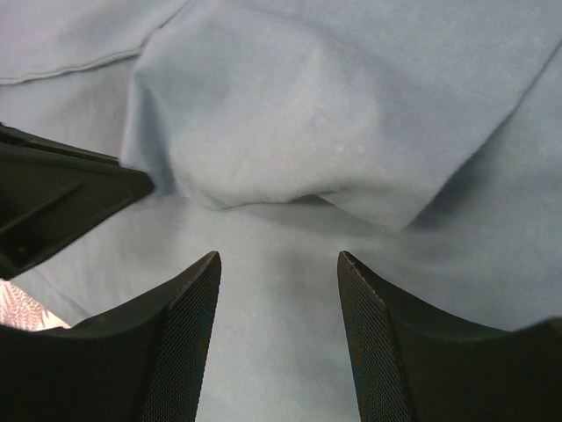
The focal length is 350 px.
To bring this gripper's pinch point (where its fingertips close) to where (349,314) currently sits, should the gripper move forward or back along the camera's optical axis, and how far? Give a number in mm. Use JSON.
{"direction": "back", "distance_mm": 22}

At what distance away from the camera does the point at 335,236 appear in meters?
0.168

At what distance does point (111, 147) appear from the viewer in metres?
0.273

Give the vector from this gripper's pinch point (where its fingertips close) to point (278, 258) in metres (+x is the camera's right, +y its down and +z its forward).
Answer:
(0.000, 0.004, 0.040)

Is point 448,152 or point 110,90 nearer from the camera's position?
point 448,152

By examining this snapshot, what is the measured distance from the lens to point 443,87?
0.439ft

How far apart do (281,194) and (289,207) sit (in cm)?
2.9

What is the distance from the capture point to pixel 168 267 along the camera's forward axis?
9.69 inches

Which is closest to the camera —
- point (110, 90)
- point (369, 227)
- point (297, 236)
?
point (369, 227)

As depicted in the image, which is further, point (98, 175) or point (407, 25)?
point (98, 175)

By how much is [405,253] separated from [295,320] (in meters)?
0.072

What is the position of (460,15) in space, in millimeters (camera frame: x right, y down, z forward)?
(67, -75, 128)

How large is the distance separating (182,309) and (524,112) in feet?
0.432

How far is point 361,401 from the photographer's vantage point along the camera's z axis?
108 millimetres

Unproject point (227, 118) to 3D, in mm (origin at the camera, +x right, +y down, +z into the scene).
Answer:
(-26, -48, 170)

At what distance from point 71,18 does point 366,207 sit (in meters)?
0.307

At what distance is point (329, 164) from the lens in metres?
0.133

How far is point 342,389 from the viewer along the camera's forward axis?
0.572ft

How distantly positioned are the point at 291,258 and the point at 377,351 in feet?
0.318

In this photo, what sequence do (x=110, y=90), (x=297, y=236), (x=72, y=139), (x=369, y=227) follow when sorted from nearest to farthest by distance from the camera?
(x=369, y=227) → (x=297, y=236) → (x=110, y=90) → (x=72, y=139)

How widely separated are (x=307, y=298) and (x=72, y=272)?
26.5 centimetres

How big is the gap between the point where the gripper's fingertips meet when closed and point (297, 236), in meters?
0.034

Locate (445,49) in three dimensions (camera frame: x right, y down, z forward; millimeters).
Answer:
(63, -64, 132)

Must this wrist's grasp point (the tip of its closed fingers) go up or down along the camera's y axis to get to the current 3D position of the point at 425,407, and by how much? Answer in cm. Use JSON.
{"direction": "down", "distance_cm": 1.7}

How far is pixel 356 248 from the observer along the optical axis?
0.531 feet

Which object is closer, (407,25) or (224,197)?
(407,25)

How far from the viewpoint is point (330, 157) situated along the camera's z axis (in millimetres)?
133
